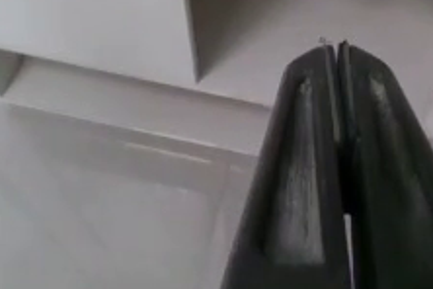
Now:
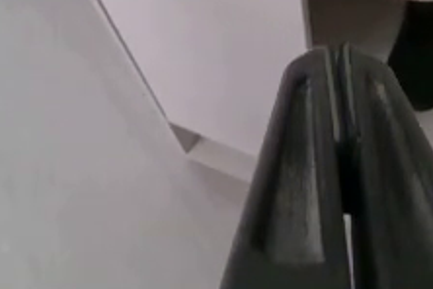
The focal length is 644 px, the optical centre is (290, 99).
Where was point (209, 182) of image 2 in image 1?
[35, 130]
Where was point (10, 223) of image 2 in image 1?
out of view
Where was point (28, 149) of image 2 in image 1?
out of view
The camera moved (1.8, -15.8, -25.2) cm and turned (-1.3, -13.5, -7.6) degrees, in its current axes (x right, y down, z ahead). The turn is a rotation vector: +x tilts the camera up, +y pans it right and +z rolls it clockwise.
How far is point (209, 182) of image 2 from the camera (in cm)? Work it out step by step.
Same point in image 1: (35, 130)
Lens distortion: small
Corrected for the turn = (35, 130) rotated by (1.3, 13.5, 7.6) degrees = (197, 92)
Disparity in y = 92 - 182 = -90 px
Pixels from centre = 92 - 99 = -7 px
Depth = (focal length * move down - pixels from centre * move ahead) / disparity = (644 * (-15.8) - (-7) * (-25.2)) / (-90) = (-10175.2 - 176.4) / (-90) = -10351.6 / (-90) = 115.0 cm
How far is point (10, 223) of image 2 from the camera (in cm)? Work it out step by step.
Same point in image 1: out of view, so can't triangulate
Depth: about 115.6 cm
